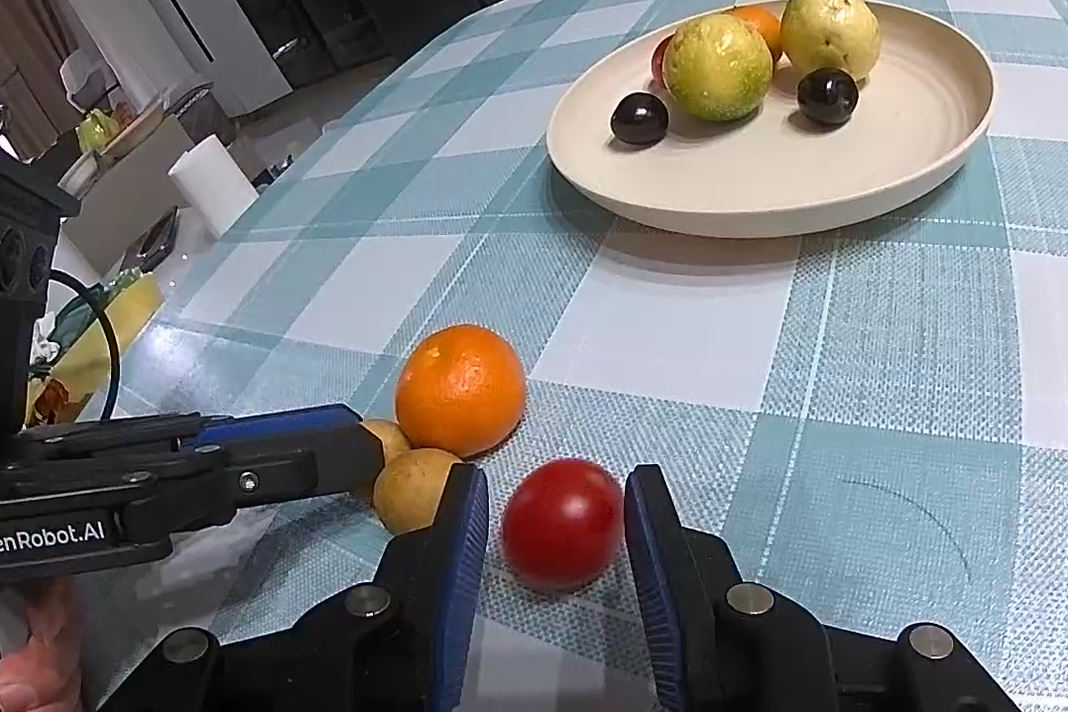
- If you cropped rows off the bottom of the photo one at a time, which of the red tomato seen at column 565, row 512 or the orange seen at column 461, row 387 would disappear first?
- the red tomato
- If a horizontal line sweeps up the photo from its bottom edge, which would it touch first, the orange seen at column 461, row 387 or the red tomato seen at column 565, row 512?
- the red tomato
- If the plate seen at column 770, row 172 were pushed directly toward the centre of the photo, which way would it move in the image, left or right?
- left
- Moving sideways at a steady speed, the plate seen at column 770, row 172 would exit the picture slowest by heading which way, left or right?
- left
